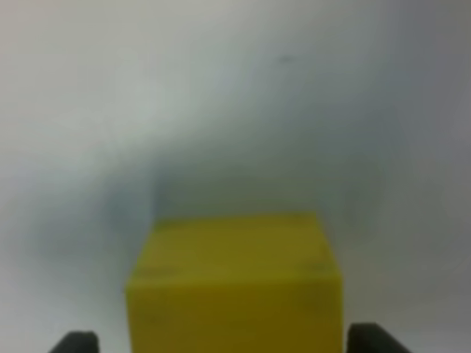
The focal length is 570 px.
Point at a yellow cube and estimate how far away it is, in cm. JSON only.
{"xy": [234, 331], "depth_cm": 10.3}
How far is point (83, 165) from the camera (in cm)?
13.4
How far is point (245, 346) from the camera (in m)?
0.10
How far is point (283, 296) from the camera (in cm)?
10.1
